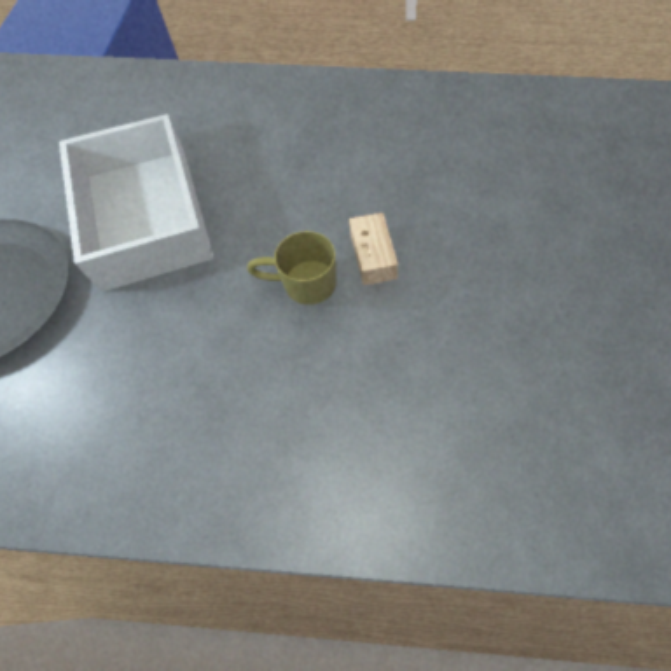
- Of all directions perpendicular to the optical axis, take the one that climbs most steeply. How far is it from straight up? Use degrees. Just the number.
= 63
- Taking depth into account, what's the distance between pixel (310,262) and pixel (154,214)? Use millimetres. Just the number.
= 234
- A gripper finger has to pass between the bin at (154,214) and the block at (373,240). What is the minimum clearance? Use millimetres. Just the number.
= 183
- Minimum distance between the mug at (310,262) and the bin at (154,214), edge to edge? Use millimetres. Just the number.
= 68
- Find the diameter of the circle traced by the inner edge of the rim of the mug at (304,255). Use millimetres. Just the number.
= 68
